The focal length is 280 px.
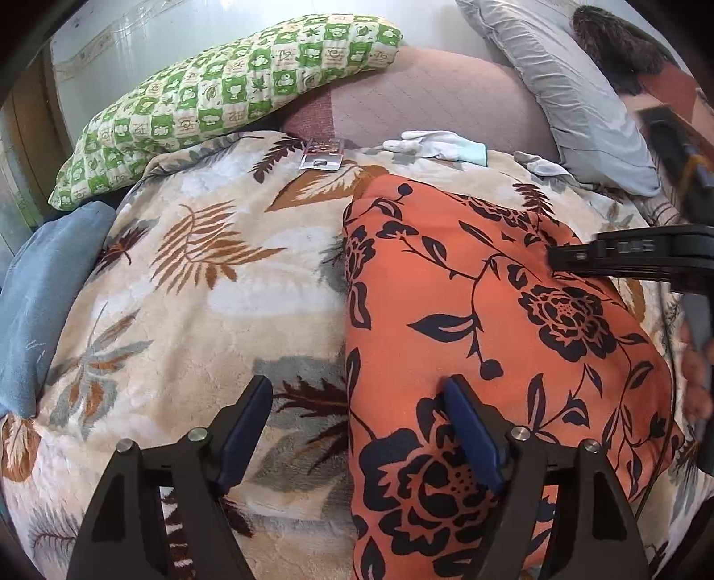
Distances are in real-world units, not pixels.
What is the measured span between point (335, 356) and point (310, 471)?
7.7 centimetres

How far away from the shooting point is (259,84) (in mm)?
276

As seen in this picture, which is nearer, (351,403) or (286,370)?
(351,403)

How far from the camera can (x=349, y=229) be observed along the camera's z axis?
0.650ft

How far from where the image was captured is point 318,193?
0.304 metres

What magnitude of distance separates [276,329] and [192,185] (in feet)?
0.974

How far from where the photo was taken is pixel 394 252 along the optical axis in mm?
150

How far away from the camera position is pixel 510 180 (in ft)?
1.124

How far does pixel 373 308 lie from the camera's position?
0.132 metres

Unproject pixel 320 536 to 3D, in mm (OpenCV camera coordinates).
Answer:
(-19, 119, 105)

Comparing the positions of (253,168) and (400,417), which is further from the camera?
(253,168)

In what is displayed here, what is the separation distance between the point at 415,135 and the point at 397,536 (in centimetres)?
48.1

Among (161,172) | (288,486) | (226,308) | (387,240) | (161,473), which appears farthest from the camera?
(161,172)

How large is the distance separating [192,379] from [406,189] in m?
0.211

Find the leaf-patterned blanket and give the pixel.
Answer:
[201, 312]

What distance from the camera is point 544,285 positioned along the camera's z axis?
15.4 cm

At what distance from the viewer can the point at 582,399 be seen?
0.334ft

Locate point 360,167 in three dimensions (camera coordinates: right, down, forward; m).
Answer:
(0.005, -0.194, 0.346)
